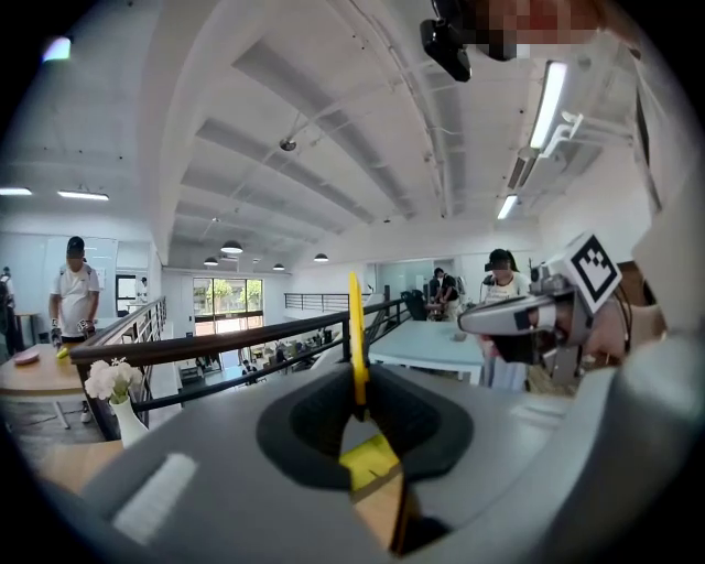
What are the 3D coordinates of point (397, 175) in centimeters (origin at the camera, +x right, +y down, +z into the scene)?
(87.6, -239.0, 332.0)

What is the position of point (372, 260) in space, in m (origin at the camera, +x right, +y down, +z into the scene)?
(0.549, -0.791, 6.103)

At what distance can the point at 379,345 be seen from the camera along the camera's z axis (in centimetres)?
125.6

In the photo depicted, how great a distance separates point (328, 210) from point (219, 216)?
11.388ft

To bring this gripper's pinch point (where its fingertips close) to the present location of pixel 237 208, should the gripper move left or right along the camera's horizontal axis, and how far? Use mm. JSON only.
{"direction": "left", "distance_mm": 3425}

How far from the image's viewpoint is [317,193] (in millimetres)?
3854

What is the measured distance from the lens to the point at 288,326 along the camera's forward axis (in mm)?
899

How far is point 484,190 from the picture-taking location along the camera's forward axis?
3218 millimetres

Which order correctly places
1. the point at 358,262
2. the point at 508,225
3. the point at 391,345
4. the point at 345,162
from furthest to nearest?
the point at 358,262 → the point at 508,225 → the point at 345,162 → the point at 391,345

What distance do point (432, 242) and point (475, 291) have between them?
2078mm

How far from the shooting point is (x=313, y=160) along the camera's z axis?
289.8 centimetres

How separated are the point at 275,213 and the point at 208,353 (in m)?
4.84

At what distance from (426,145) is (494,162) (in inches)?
57.92

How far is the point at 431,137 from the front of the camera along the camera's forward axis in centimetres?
191.8

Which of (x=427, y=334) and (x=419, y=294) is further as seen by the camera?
(x=419, y=294)

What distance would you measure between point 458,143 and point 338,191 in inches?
120.93

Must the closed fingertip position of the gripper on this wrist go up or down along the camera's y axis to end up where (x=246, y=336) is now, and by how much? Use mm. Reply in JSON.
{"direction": "down", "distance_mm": 211}

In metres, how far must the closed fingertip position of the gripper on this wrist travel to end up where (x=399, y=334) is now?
1.55

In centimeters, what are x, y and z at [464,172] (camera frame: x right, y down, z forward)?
(222.7, -230.3, 277.1)

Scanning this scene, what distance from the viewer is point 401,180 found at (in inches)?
136.87

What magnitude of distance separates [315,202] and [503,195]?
17.057ft

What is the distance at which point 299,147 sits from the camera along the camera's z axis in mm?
2445

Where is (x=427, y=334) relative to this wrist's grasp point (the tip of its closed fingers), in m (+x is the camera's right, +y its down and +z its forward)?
(0.657, 0.448, 1.370)

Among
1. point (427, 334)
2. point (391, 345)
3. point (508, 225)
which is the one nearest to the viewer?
point (391, 345)

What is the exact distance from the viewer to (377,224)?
19.640 feet

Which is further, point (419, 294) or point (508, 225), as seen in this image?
point (508, 225)

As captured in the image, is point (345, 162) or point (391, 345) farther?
point (345, 162)
